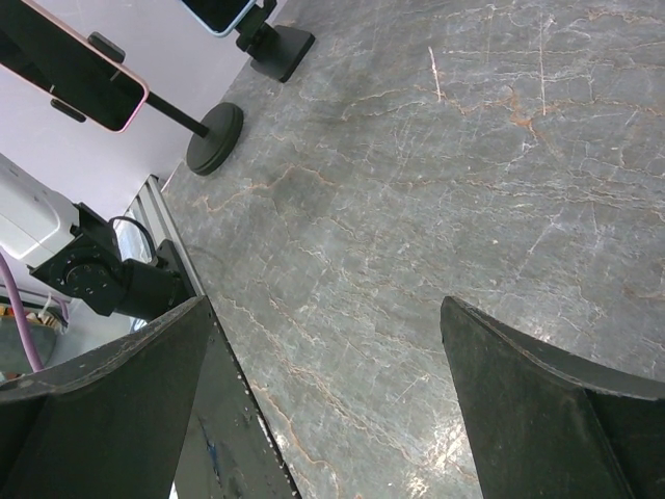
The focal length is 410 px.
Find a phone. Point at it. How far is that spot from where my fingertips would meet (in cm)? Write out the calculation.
Where the fingertips would meet: pixel (325, 307), depth: about 14.9 cm
Phone: pixel (43, 51), depth: about 40.4 cm
Forward = object depth - fingertip depth = 40.4 - 14.9 = 25.5 cm
Right of the fingertips: about -28.7 cm
Down from the fingertips: about -22.1 cm
Total distance = sqrt(forward^2 + right^2 + down^2) = sqrt(25.5^2 + (-28.7)^2 + (-22.1)^2) = 44.3 cm
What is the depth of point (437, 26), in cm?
36.6
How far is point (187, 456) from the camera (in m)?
0.370
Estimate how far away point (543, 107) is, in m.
0.268
